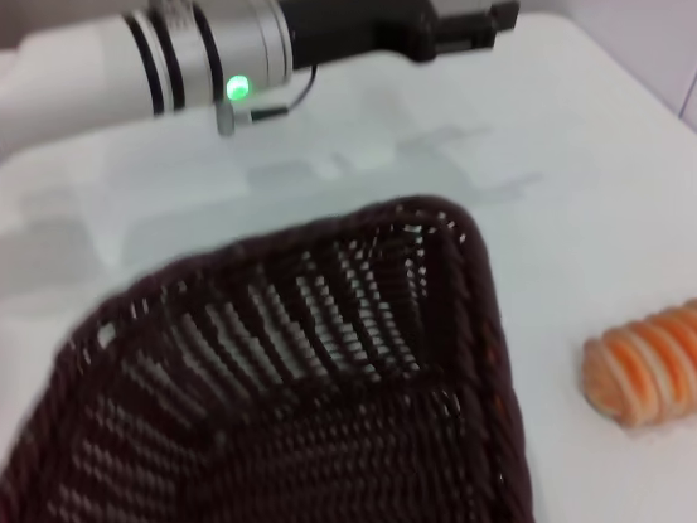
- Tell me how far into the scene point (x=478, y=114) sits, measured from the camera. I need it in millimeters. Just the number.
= 744
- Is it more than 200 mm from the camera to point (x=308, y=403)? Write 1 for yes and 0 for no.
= 1
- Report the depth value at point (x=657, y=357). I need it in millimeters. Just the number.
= 455
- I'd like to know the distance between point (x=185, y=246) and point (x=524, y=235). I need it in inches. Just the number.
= 10.8
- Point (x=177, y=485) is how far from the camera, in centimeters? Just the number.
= 46.1
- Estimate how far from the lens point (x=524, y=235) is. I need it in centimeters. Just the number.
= 61.8
